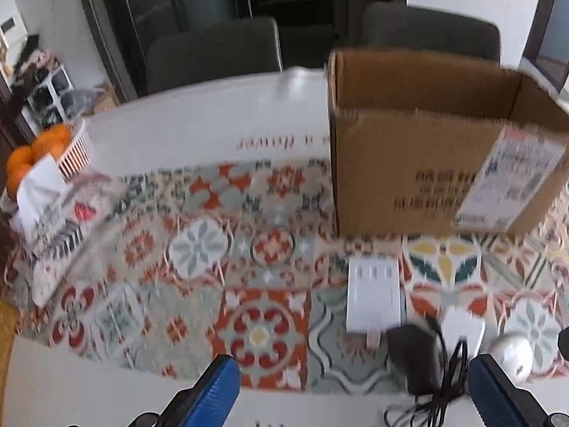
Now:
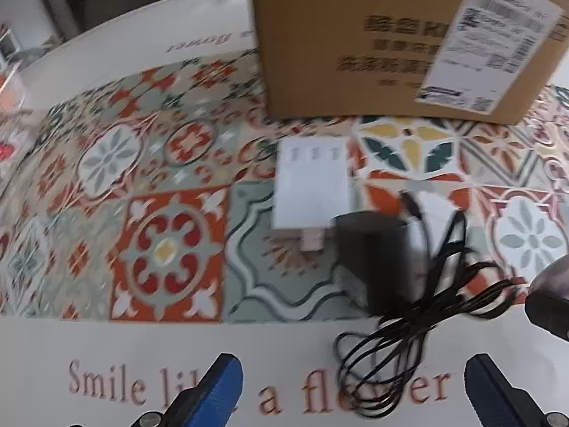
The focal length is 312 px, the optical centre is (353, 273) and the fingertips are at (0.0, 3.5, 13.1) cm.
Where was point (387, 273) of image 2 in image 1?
[420, 368]
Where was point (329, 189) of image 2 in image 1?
[385, 303]
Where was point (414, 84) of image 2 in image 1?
[450, 215]
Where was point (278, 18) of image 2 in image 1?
[351, 173]
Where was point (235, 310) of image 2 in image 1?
[315, 384]
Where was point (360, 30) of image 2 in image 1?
[410, 180]
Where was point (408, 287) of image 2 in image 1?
[436, 379]
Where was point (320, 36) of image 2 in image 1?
[381, 185]
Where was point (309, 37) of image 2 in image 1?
[373, 185]
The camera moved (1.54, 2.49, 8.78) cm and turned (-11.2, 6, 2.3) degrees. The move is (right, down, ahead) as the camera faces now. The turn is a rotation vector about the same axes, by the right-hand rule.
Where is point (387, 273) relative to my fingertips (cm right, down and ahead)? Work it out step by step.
Same point in image 1: (420, 368)
Lens distortion: too large to triangulate
Estimated depth: about 14.5 cm
Right of the camera = (x - centre x) * depth / focal length = (387 - 353) * 14.5 / 312 = 1.6 cm
Down from the camera = (y - centre y) * depth / focal length = (273 - 273) * 14.5 / 312 = 0.0 cm
Offset = (right, down, depth) - fingertips = (1.6, 0.0, 14.5) - (0.0, 3.5, 13.1) = (1.6, -3.5, 1.4) cm
If I closed now, would that point be between the fingertips? no
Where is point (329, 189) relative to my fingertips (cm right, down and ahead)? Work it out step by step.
Same point in image 1: (385, 303)
Lens distortion: small
Corrected for the turn = (385, 303) rotated by (11.2, -6, -2.3) degrees = (352, 241)
Disparity in y = 241 - 189 = 52 px
Pixels from centre = 241 - 273 = -32 px
Depth = (focal length * move down - pixels from centre * move ahead) / disparity = (312 * 2.49 - (-32) * 8.78) / 52 = (776.88 - (-280.96)) / 52 = 1057.84 / 52 = 20.3 cm
Right of the camera = (x - centre x) * depth / focal length = (329 - 353) * 20.3 / 312 = -1.6 cm
Down from the camera = (y - centre y) * depth / focal length = (189 - 273) * 20.3 / 312 = -5.5 cm
Offset = (right, down, depth) - fingertips = (-1.6, -5.5, 20.3) - (0.0, 3.5, 13.1) = (-1.6, -9.0, 7.2) cm
If I closed now, would that point be between the fingertips? no
